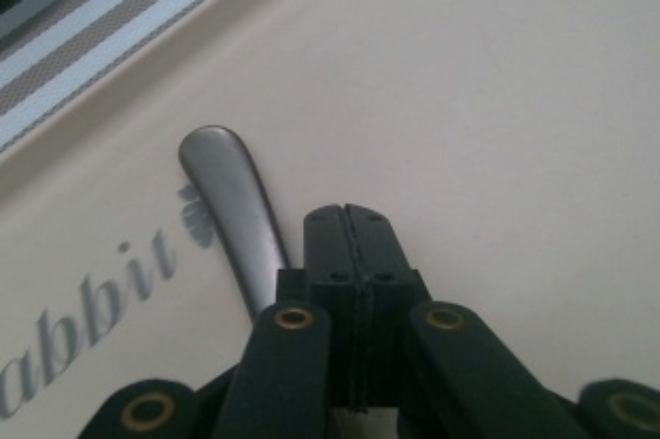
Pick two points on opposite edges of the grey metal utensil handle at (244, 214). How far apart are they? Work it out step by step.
Physical size ≈ 1.5 cm
Edge pixels: (217, 227), (269, 204)
Size in pixels = √((269 − 217)² + (227 − 204)²) = 57 px
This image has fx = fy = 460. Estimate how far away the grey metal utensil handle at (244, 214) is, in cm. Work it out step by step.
Distance = focal length × physical size / size in pixels = 460 × 1.5 / 57 = 12.1 cm
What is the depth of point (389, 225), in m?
0.093
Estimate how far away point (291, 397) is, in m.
0.054
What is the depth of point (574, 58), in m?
0.132
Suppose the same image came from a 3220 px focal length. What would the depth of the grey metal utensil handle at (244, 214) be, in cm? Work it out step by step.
Distance = focal length × physical size / size in pixels = 3220 × 1.5 / 57 = 84.7 cm
